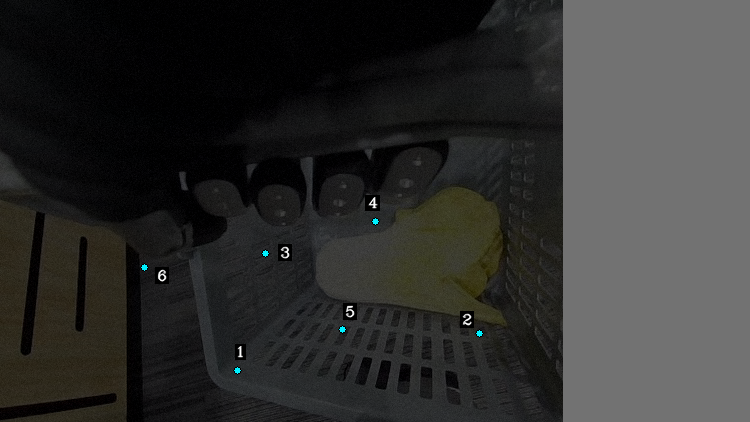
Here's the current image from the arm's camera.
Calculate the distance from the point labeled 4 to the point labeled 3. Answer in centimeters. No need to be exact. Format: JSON {"estimate_cm": 15}
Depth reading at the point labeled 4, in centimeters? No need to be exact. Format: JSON {"estimate_cm": 36}
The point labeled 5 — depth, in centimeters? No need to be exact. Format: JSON {"estimate_cm": 29}
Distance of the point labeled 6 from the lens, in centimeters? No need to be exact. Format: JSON {"estimate_cm": 90}
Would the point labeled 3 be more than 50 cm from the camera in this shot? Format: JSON {"estimate": false}
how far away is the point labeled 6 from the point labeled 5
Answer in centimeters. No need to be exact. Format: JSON {"estimate_cm": 77}
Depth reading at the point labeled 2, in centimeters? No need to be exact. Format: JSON {"estimate_cm": 26}
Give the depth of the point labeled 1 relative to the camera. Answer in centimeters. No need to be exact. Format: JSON {"estimate_cm": 24}
